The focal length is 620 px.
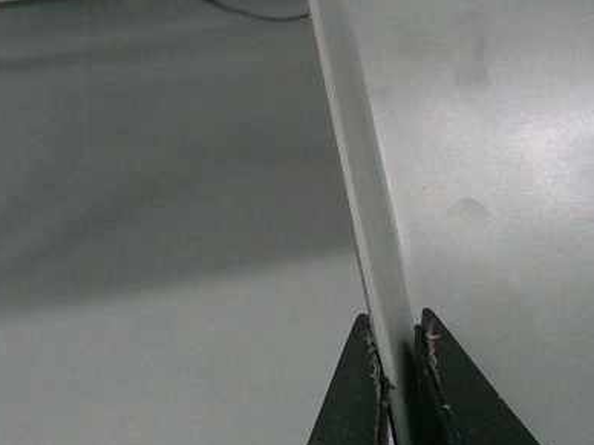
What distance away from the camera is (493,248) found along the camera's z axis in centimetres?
10.8

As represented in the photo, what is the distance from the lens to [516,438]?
0.071 meters

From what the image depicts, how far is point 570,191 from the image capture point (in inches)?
4.37

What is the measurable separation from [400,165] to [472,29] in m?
0.036

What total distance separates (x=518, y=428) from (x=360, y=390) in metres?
0.019

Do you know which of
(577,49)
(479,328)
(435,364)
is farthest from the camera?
(577,49)

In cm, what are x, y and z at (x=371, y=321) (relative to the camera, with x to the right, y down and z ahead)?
(1.0, 1.4, 8.7)

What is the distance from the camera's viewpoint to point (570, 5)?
4.99 inches

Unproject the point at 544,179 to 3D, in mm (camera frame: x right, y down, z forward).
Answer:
(46, -8, 112)

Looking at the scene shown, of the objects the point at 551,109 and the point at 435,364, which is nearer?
the point at 435,364

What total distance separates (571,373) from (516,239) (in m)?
0.024

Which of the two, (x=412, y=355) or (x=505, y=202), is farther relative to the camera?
(x=505, y=202)

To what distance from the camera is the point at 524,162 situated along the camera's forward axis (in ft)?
0.373

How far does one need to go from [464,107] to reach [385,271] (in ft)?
0.136

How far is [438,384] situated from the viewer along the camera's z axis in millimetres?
79

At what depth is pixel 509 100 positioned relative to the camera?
119 millimetres

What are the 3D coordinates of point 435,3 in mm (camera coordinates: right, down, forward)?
(29, -47, 127)

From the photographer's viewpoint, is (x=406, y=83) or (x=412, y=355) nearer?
(x=412, y=355)

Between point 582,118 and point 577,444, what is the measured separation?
0.060 metres

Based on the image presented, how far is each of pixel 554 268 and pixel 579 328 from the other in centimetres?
1.1

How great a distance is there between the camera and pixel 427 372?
83 millimetres

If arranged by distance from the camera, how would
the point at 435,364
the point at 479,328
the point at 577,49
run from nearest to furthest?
the point at 435,364 < the point at 479,328 < the point at 577,49

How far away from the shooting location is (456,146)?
115 mm
